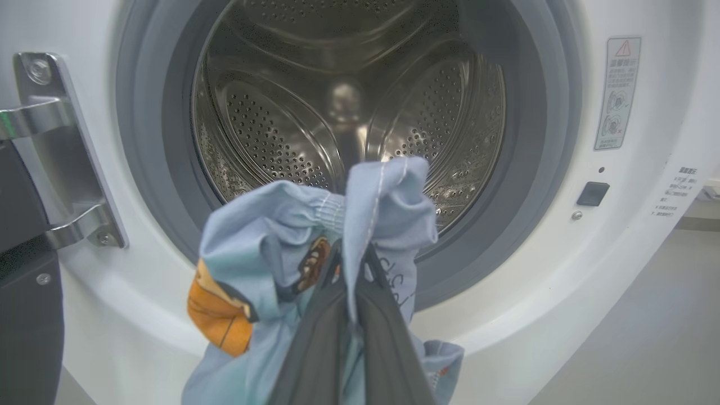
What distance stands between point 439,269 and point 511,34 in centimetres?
21.0

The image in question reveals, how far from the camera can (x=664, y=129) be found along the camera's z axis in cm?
19.7

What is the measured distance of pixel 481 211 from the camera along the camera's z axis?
0.284 metres

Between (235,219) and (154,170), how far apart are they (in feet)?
0.486

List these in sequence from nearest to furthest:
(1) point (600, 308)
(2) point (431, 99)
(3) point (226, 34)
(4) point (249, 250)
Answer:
1. (4) point (249, 250)
2. (1) point (600, 308)
3. (3) point (226, 34)
4. (2) point (431, 99)

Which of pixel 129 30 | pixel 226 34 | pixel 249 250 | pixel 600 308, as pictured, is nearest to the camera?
pixel 249 250

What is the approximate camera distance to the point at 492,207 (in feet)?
0.879

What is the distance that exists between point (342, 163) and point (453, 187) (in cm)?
22.9

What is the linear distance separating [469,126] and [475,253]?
0.354 meters

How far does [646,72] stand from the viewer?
0.604 ft

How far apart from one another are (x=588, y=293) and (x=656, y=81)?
200mm

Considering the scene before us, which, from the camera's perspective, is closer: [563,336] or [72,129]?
[72,129]

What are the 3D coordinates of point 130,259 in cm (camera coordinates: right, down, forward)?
(-19.0, 5.3, 22.5)

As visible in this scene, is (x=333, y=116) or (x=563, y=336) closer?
(x=563, y=336)

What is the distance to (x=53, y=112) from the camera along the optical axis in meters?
0.156

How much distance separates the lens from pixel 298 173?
0.597 metres

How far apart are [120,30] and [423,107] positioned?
0.477 meters

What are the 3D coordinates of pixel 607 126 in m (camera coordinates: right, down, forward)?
(0.191, -0.053, 0.204)

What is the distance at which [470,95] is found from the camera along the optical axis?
51.9 cm

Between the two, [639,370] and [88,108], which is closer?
[88,108]

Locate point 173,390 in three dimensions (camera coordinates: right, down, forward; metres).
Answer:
(-0.199, 0.211, 0.287)

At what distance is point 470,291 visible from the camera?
28.0 cm

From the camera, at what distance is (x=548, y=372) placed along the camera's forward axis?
1.122ft
